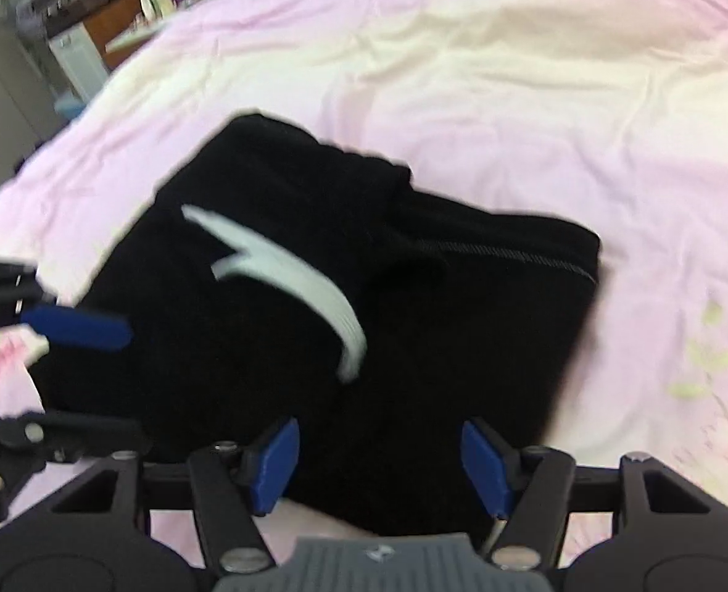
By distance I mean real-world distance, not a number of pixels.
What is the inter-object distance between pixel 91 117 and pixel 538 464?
92.4cm

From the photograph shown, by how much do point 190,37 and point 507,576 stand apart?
3.384ft

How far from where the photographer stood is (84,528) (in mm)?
56

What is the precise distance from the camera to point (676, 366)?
221 mm

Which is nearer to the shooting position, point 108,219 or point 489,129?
point 489,129

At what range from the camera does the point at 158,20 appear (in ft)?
4.30

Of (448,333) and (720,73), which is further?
(720,73)

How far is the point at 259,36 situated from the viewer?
0.73m

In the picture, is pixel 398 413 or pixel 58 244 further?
pixel 58 244

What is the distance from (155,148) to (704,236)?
649 millimetres

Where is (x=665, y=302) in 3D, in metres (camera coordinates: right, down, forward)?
(0.194, 0.002, 0.252)

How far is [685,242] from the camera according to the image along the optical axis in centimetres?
27.2

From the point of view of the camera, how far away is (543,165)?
1.177 feet

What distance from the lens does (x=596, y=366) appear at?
0.24 metres

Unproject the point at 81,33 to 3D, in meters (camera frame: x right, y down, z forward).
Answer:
(-1.151, -1.073, 1.377)

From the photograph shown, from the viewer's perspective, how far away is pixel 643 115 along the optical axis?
358mm

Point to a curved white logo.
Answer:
[295,278]

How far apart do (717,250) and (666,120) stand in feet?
0.55
